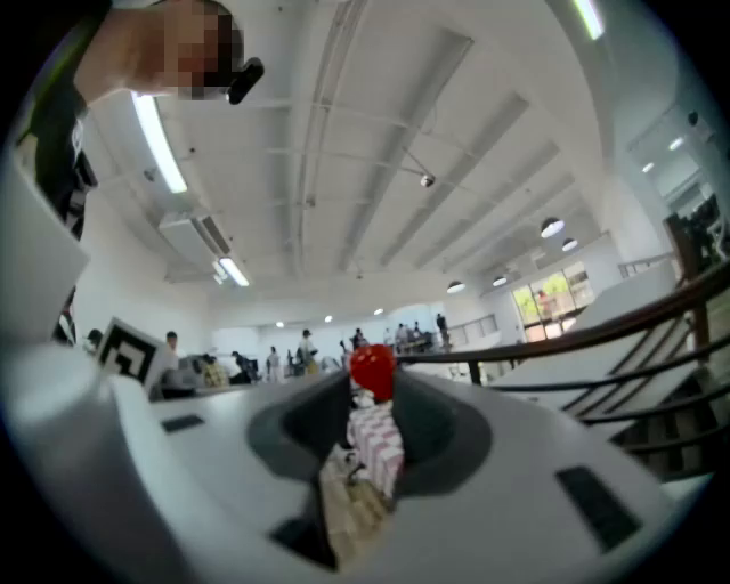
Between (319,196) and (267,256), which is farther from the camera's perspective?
(267,256)

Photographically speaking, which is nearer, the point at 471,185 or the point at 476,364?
the point at 476,364

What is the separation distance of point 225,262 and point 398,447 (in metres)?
3.77

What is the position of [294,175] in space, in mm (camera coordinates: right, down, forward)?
(-1048, -1639, 2102)

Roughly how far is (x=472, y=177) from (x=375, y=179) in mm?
2208

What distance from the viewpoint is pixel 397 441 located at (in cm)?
61.8

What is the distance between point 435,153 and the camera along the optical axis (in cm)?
254.8

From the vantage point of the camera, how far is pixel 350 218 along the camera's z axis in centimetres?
374.5

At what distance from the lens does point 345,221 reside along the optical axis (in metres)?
3.81

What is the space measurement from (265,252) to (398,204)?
3.55 m

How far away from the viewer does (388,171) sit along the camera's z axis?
2.66 m

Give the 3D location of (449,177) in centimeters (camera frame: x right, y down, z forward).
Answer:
(178.3, -241.5, 313.1)

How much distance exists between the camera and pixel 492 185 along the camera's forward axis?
10.733ft

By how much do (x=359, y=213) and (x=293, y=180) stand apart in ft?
5.75

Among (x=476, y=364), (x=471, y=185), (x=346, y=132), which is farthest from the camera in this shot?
(x=471, y=185)

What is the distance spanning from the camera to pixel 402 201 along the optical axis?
368.9 cm

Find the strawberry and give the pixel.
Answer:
(373,371)

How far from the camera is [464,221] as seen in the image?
4.66 m
